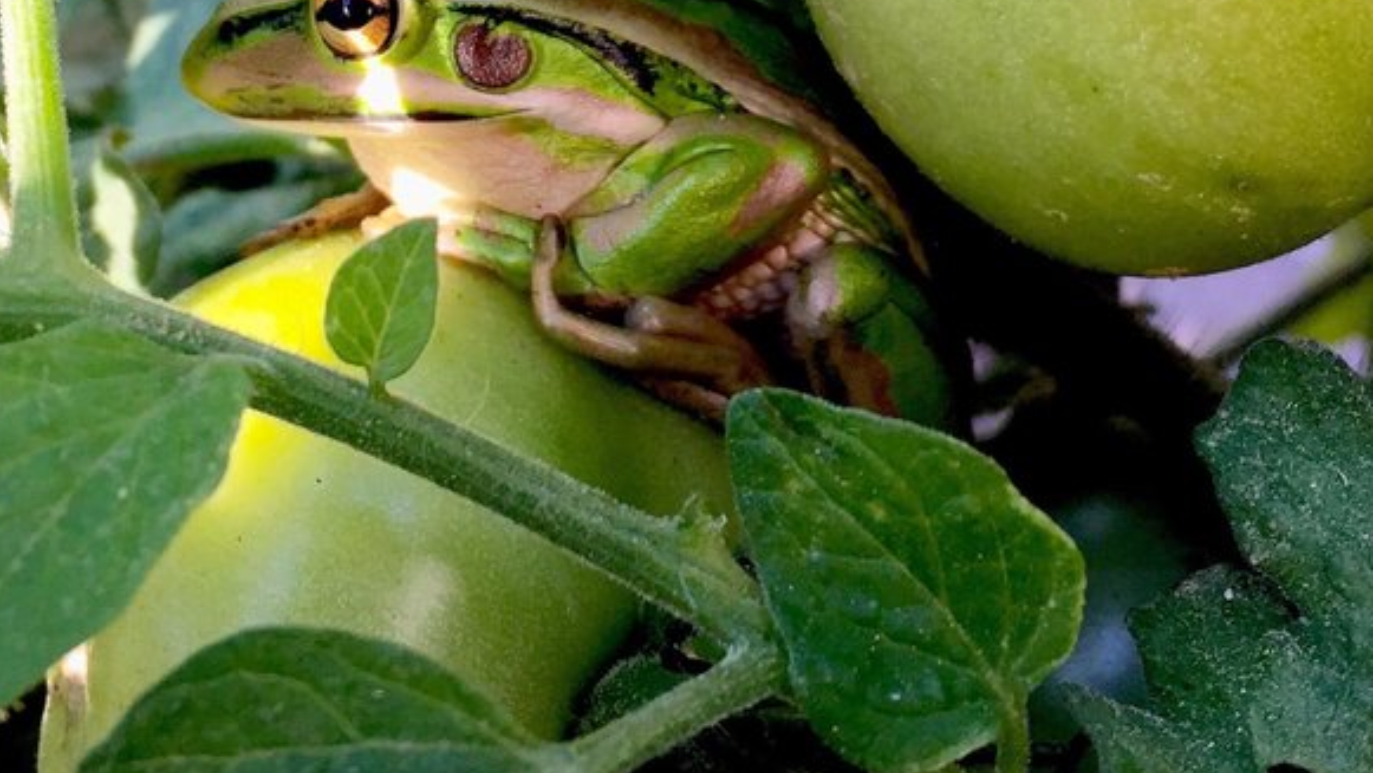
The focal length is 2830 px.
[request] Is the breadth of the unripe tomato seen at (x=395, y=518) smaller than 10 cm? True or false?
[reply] true
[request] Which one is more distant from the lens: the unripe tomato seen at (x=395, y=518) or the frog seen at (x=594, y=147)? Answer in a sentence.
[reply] The frog is farther.
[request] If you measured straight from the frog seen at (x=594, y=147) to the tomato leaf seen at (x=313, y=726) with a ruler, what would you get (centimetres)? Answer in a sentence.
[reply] I get 8.9 cm.
